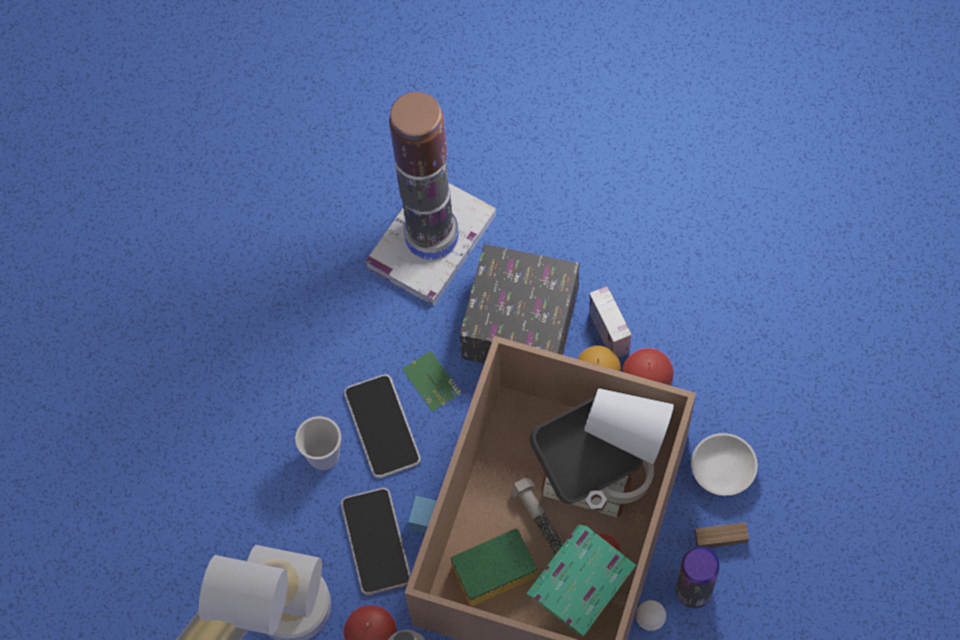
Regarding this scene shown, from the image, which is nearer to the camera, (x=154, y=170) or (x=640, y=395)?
(x=640, y=395)

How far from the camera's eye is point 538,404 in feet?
9.45

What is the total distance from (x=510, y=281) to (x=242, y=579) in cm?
70.3

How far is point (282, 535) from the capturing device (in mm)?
2811

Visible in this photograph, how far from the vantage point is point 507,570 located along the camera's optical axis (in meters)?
2.73

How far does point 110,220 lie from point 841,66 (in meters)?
1.21

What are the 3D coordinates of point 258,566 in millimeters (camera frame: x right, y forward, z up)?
(-280, 2409, -312)

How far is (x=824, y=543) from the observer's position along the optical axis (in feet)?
9.12

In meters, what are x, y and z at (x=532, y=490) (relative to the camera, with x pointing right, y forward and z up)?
(0.078, 2.824, -0.253)

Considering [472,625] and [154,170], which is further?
[154,170]

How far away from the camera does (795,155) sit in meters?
3.04

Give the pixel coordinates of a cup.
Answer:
(629,422)

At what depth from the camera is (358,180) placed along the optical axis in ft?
10.00

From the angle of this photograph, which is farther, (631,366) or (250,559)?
(631,366)

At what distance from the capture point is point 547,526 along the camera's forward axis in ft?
9.11

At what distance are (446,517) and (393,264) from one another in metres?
0.45

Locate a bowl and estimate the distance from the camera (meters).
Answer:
[724,464], 2.829 meters

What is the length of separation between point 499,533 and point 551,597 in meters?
0.18

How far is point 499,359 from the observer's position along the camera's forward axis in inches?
110.13
